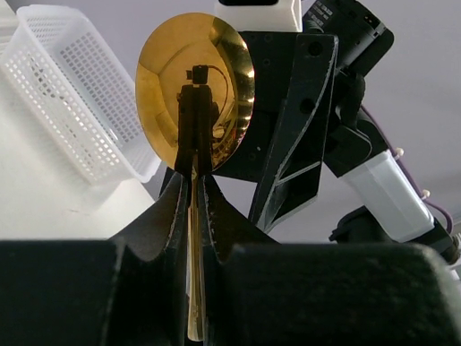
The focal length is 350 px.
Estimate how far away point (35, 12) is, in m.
0.608
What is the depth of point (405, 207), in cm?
38.4
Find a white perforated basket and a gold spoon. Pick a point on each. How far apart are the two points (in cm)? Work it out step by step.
White perforated basket: pixel (43, 54), depth ~ 56.0 cm
Gold spoon: pixel (196, 73), depth ~ 11.1 cm
Gap in the image plane ~ 26.7 cm
Depth gap = 56.0 - 11.1 = 44.9 cm
Straight-line distance = sqrt(gap in the image plane**2 + depth gap**2) = sqrt(26.7**2 + 44.9**2) = 52.2 cm
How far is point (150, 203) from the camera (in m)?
0.811
